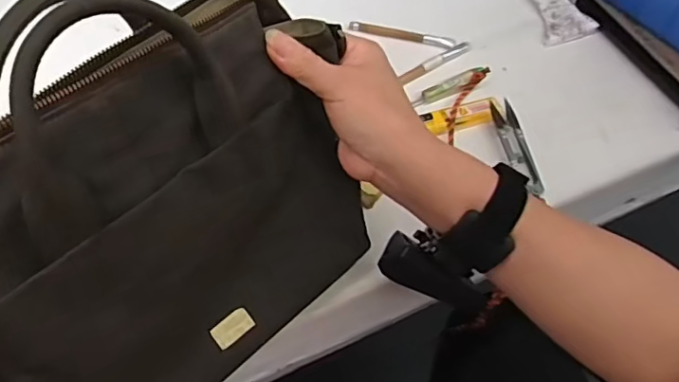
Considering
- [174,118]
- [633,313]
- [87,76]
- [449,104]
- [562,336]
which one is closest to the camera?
[87,76]

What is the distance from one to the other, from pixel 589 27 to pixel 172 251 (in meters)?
0.493

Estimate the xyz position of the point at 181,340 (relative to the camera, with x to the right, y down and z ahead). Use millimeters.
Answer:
(-102, 95, 343)

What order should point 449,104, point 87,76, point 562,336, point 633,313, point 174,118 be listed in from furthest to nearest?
point 449,104 > point 562,336 > point 633,313 > point 174,118 > point 87,76

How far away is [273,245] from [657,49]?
1.457ft

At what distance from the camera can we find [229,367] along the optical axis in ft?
1.190

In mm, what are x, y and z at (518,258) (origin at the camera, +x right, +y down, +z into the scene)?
(108, 41, 358)

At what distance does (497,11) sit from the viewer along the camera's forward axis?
2.022ft

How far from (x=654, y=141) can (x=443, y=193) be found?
288 millimetres

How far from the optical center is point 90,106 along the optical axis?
269 millimetres

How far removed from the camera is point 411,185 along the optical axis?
354 millimetres

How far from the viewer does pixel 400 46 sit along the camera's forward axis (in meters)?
0.584

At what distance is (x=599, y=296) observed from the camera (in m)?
0.346

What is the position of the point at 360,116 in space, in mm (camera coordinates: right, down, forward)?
(11, -47, 342)

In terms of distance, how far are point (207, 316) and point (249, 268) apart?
0.042 m

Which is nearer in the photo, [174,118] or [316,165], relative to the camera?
[174,118]

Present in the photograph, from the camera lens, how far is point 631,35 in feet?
1.949

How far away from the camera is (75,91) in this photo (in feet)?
0.861

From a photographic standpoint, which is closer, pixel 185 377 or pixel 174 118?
pixel 174 118

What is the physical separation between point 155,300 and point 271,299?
85mm

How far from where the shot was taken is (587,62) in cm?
57.3

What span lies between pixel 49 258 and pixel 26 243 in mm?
14
